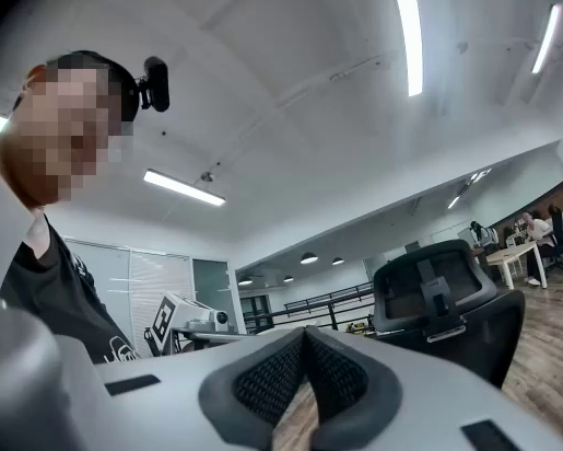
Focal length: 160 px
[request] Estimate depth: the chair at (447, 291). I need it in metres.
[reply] 0.221m
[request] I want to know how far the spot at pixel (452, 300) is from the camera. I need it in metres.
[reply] 0.208m
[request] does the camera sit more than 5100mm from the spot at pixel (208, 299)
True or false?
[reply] false
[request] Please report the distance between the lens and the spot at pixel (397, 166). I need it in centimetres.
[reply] 237.7cm
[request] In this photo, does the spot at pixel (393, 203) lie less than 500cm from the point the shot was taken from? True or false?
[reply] true
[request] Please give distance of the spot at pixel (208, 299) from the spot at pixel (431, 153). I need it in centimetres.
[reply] 493.3cm
